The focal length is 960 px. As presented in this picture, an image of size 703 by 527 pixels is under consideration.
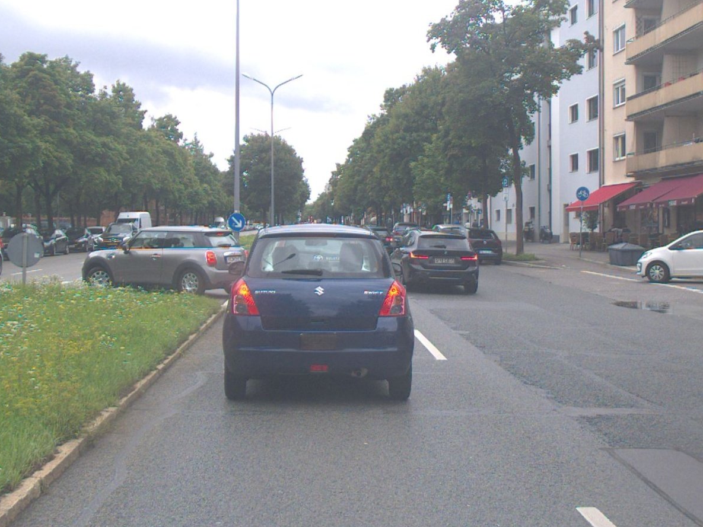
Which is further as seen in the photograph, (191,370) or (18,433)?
(191,370)

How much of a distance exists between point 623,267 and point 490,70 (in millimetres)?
11230

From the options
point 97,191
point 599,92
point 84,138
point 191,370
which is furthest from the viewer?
point 97,191

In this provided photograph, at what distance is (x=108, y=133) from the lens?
65.1 meters

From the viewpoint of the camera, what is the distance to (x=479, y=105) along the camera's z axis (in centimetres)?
4089

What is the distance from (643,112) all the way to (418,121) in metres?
21.7

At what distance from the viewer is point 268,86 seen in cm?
6130

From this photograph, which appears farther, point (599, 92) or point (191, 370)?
point (599, 92)

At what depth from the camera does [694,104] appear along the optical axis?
4168 centimetres

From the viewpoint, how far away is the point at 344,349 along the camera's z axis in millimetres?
8043

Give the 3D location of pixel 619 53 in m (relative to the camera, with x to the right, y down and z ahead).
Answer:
(14.27, -10.69, 50.69)

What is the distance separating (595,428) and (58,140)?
2024 inches

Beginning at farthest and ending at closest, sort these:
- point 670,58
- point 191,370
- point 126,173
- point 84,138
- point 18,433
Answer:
point 126,173 → point 84,138 → point 670,58 → point 191,370 → point 18,433

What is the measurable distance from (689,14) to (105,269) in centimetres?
2972

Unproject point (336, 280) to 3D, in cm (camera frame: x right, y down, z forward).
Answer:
(-13, 14, 810)

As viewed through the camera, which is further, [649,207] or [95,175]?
[95,175]

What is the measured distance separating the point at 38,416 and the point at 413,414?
10.1ft

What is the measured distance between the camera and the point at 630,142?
49136mm

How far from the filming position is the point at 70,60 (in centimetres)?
6219

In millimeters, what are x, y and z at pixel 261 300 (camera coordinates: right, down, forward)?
(-759, 300, 8125)

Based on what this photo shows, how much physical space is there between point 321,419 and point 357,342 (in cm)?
69

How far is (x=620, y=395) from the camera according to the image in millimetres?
8928

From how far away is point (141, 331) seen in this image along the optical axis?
10.7m
